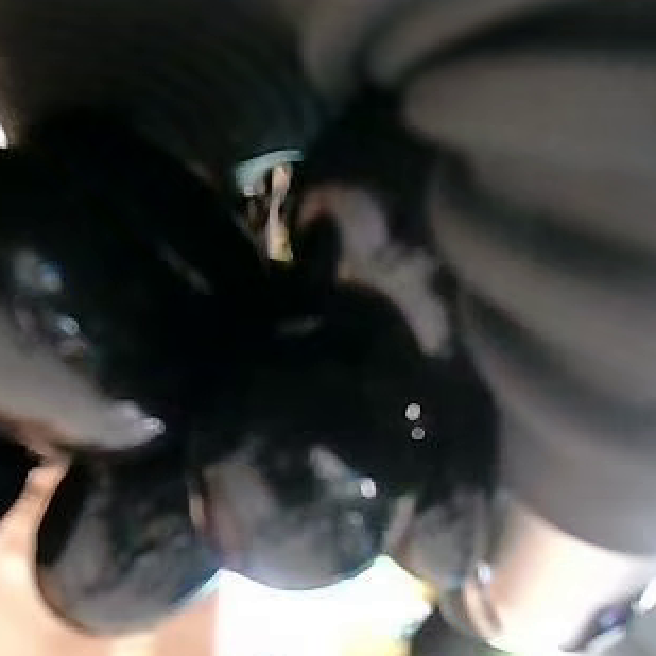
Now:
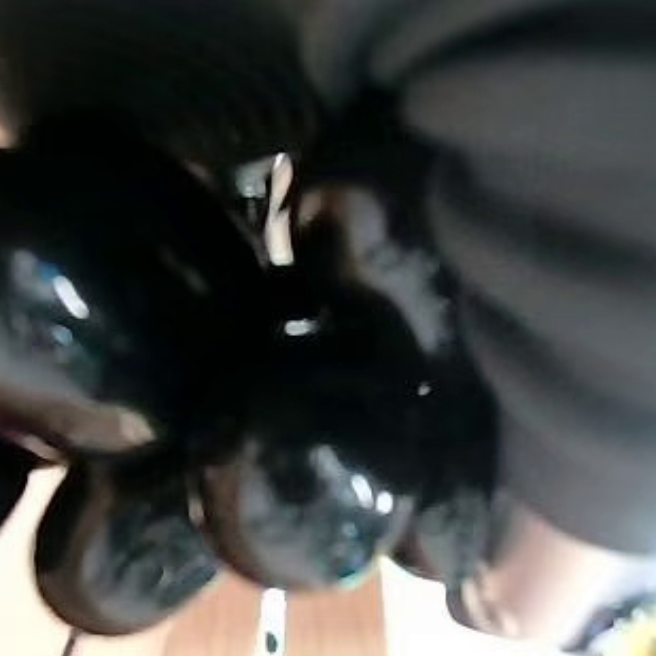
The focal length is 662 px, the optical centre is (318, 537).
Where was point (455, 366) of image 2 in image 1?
on the gripper
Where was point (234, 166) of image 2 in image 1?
on the gripper
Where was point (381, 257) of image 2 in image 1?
on the gripper
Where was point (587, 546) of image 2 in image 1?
on the gripper
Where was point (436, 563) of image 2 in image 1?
on the gripper
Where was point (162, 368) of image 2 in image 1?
on the gripper
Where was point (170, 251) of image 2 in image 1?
on the gripper
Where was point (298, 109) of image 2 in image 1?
on the gripper
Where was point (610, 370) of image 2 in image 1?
on the gripper
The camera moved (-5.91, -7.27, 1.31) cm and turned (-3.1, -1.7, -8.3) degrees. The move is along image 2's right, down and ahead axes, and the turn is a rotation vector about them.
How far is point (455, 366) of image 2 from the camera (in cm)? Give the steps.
In image 1: it moves with the camera, so can't triangulate
Estimated depth ≈ 7.5 cm
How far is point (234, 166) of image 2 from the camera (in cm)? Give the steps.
In image 1: it moves with the camera, so can't triangulate
Estimated depth ≈ 7.7 cm
